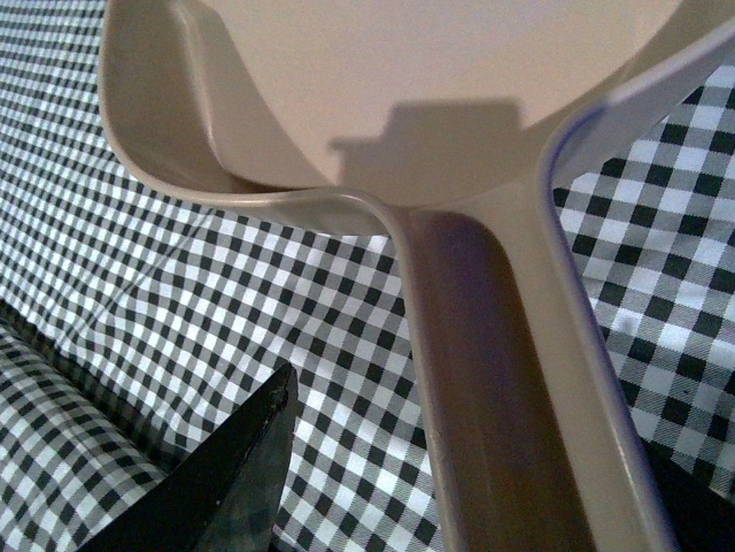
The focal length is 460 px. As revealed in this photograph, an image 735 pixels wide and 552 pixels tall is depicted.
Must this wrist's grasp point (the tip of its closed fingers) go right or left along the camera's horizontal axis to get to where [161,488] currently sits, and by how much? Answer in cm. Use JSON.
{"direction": "left", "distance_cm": 3.8}

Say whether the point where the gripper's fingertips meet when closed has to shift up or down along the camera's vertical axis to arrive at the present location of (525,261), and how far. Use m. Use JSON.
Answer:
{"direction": "up", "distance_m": 0.025}

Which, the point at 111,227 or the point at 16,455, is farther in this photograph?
the point at 111,227

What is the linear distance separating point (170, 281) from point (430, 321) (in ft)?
1.014

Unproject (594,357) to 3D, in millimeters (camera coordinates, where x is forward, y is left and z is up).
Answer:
(66, -33, -11)

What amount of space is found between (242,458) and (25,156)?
1.899 feet

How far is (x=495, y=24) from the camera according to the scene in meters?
0.164

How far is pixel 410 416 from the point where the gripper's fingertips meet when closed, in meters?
0.148

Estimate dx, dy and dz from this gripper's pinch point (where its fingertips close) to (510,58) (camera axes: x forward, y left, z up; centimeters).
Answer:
(5.9, -4.2, 10.0)

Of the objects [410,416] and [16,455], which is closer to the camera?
[410,416]

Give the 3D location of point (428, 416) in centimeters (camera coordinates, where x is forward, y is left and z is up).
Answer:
(7.3, -1.0, -2.1)

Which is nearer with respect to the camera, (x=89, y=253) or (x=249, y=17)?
(x=249, y=17)

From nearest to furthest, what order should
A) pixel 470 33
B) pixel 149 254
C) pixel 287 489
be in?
pixel 470 33 < pixel 287 489 < pixel 149 254

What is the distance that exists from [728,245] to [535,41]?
123 mm

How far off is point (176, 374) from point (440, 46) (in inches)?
10.98

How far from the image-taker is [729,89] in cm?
20.3

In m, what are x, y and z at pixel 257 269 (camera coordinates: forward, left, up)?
(0.312, 0.074, 0.009)

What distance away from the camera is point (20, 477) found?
294 millimetres

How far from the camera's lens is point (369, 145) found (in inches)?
7.01

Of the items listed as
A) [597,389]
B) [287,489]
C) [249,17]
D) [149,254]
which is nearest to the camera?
[597,389]

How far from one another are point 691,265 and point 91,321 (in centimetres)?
42.9

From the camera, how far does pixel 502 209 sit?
0.299ft

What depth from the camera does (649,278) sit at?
8.03 inches

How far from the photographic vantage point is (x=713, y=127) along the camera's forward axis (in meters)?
0.204

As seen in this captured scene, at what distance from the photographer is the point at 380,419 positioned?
249 mm

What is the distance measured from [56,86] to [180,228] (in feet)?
0.940

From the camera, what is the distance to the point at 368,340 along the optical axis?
0.852 feet
